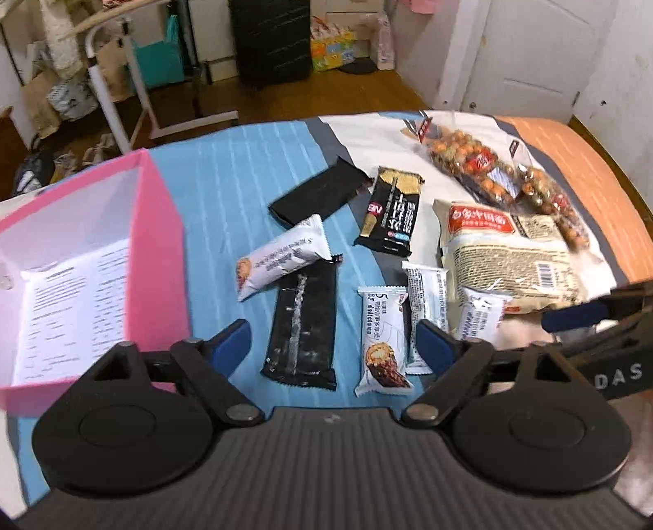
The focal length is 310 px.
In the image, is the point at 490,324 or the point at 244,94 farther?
the point at 244,94

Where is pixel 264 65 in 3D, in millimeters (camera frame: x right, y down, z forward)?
(-294, -931, 1196)

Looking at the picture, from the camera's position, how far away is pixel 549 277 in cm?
23.2

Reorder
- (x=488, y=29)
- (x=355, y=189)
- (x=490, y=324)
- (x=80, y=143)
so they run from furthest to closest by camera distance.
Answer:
1. (x=80, y=143)
2. (x=488, y=29)
3. (x=355, y=189)
4. (x=490, y=324)

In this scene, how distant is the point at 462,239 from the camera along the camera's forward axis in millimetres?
274

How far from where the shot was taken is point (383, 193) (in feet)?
1.104

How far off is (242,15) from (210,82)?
502mm

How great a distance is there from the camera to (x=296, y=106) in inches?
47.90

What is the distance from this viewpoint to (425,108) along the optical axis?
1250 mm

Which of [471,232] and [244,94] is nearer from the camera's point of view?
[471,232]

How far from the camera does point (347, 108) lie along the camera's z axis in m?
1.223

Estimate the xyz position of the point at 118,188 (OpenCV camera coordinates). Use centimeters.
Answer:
(-20.9, -7.5, 24.9)

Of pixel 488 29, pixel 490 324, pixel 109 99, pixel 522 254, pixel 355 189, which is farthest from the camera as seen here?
pixel 488 29

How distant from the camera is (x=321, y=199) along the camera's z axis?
0.334 metres

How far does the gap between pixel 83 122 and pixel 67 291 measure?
4.832ft

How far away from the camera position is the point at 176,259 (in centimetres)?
26.8

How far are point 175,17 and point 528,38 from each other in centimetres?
156.8

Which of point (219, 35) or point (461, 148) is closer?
point (461, 148)

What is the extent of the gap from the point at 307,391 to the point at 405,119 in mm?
426

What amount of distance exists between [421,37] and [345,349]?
1474mm

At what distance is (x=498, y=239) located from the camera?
266 millimetres

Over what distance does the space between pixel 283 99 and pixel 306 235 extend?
1.237 m

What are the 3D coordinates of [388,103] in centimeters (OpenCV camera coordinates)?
(28.6, -74.9, 126.3)
